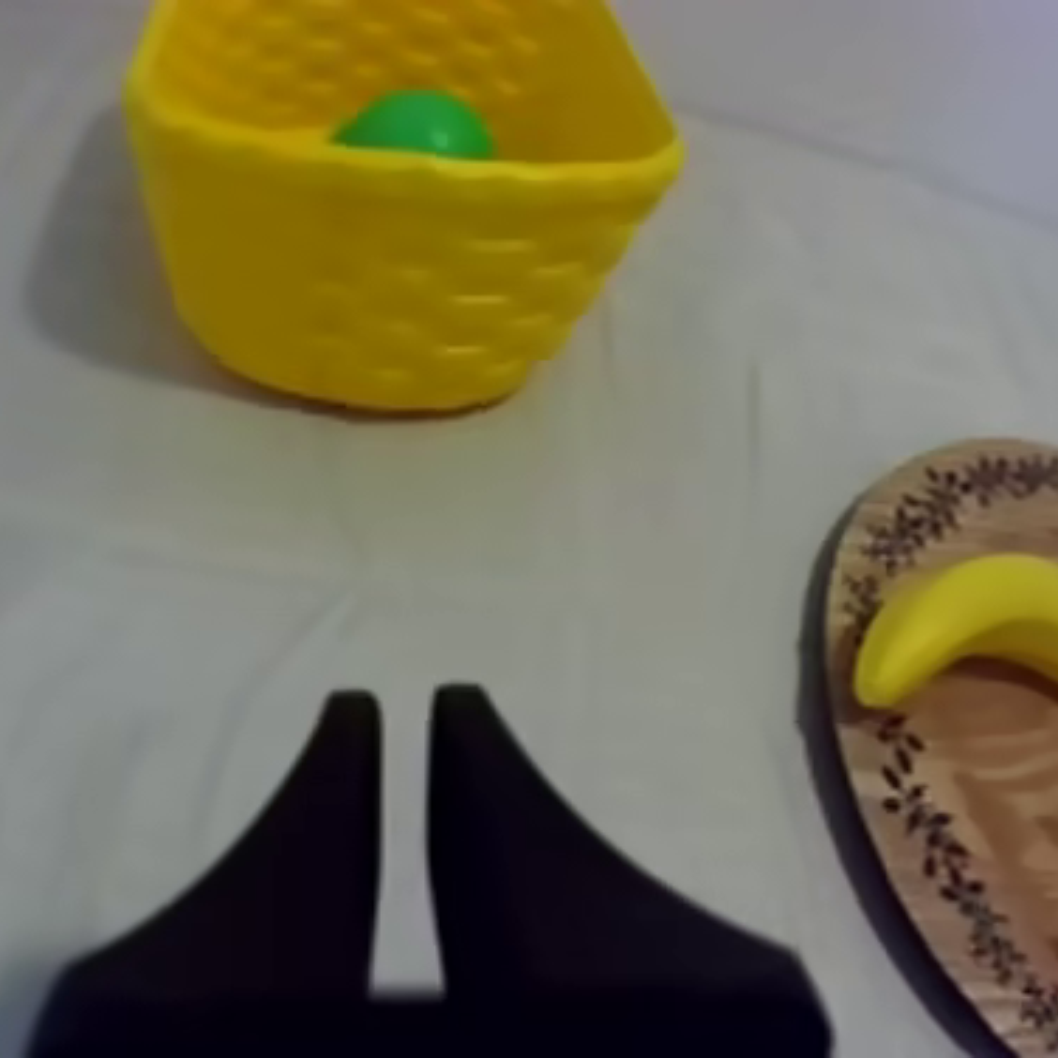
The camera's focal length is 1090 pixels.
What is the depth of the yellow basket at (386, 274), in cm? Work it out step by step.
Actual size ≈ 17.2 cm
Opposite edges: (147, 205), (654, 205)
Size in the image = 654 − 147 = 507 px
Depth = focal length × actual size / size in the image = 1090 × 17.2 / 507 = 37.0 cm
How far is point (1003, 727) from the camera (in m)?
0.347
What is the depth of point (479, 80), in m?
0.498
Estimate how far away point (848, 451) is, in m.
0.450
